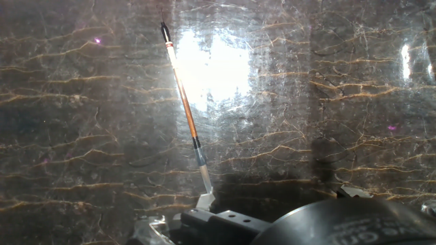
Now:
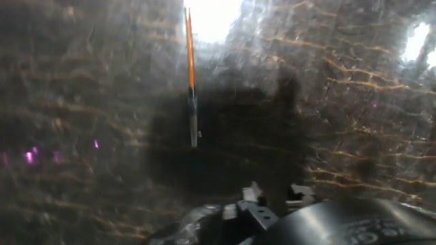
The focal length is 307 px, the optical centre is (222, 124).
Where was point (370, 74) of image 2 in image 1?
[360, 85]
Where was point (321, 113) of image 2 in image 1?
[326, 134]
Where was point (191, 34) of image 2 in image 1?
[183, 91]
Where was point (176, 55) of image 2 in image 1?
[174, 112]
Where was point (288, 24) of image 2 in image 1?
[268, 60]
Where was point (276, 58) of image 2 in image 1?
[265, 92]
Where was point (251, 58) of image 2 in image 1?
[243, 98]
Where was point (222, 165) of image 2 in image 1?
[243, 208]
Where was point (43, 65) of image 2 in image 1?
[59, 152]
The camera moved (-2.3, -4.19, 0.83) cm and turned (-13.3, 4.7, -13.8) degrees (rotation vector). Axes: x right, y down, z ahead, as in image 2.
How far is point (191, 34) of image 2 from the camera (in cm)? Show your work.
Match in image 1: (183, 91)
Lens distortion: small
Corrected for the turn = (183, 91) rotated by (13.3, -4.7, 13.8) degrees = (173, 3)
Disparity in y = 3 - 34 = -31 px
Pixels from centre = 3 - 124 = -121 px
Depth = (focal length * move down - pixels from centre * move ahead) / disparity = (307 * (-4.19) - (-121) * 0.83) / (-31) = (-1286.33 - (-100.43)) / (-31) = -1185.9 / (-31) = 38.3 cm
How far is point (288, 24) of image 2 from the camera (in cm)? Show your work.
Match in image 1: (268, 60)
Lens distortion: small
Corrected for the turn = (268, 60) rotated by (13.3, -4.7, 13.8) degrees = (269, -7)
Disparity in y = -7 - 24 = -31 px
Pixels from centre = -7 - 124 = -131 px
Depth = (focal length * move down - pixels from centre * move ahead) / disparity = (307 * (-4.19) - (-131) * 0.83) / (-31) = (-1286.33 - (-108.73)) / (-31) = -1177.6 / (-31) = 38.0 cm
